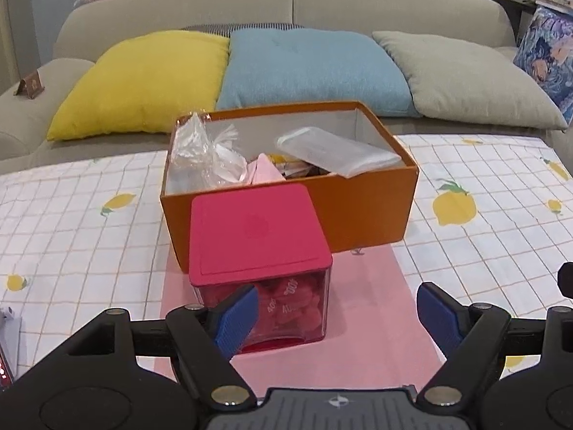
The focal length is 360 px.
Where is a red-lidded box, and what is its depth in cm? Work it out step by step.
Position in the image: (262, 238)
Opposite edges: (189, 275), (332, 260)
Span in pixels = √((332 - 189)² + (275 - 260)²) = 144 px
True span ≈ 11.9 cm
Distance from the camera = focal length × true span / span in pixels = 360 × 11.9 / 144 = 29.8 cm
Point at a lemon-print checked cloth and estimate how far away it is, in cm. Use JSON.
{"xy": [68, 242], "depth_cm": 43.1}
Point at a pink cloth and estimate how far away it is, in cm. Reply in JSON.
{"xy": [375, 345], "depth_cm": 36.2}
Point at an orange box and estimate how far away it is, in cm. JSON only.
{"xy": [361, 211], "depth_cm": 43.1}
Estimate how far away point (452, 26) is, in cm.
133.7
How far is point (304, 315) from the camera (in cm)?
33.5
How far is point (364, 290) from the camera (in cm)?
41.9
